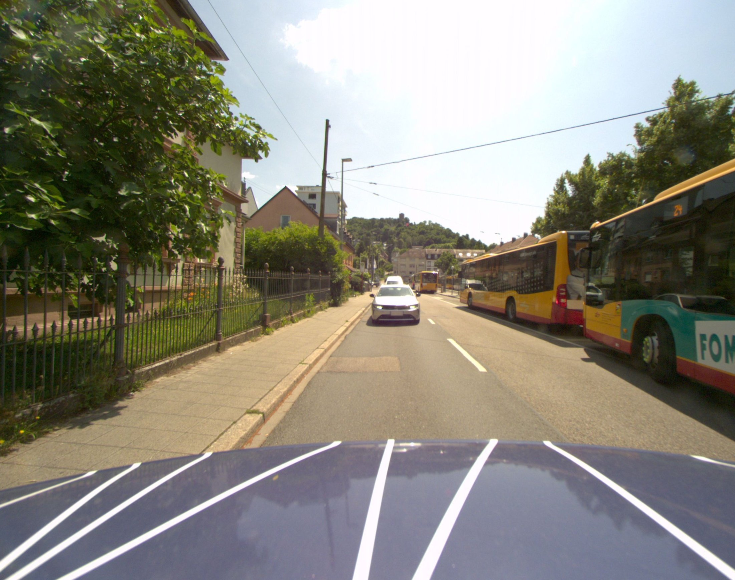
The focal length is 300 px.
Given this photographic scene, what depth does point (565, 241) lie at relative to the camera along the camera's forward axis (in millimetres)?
7855

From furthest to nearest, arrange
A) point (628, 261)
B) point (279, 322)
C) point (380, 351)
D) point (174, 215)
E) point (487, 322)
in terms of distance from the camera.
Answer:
1. point (487, 322)
2. point (279, 322)
3. point (380, 351)
4. point (628, 261)
5. point (174, 215)

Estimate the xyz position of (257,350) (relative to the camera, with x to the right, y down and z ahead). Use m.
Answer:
(-2.26, 1.28, 6.60)

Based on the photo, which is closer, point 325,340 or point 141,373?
point 141,373

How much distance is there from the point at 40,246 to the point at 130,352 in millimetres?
3050

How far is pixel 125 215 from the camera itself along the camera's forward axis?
3.31 m

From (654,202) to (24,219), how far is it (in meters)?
7.49

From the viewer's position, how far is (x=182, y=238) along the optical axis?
4.00 meters

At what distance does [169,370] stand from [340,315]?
9239mm

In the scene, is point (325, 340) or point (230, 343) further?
point (325, 340)

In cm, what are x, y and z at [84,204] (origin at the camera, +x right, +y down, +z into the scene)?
(-341, -104, 399)

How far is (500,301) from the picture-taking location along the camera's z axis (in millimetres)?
12359

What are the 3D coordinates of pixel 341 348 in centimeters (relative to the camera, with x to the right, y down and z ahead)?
(-61, 145, 763)

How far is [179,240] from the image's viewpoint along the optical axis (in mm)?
3799

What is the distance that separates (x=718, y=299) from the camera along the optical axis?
3732mm

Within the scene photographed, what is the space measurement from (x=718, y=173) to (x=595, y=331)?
366 cm

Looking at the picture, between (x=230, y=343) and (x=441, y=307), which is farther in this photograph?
(x=441, y=307)

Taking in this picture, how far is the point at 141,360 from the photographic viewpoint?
16.0 feet

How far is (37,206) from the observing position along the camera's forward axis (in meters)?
2.78

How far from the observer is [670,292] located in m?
4.23

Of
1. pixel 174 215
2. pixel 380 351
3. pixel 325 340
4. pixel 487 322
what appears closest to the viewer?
pixel 174 215

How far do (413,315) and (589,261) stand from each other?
5.72m

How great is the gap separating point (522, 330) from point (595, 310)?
283 centimetres
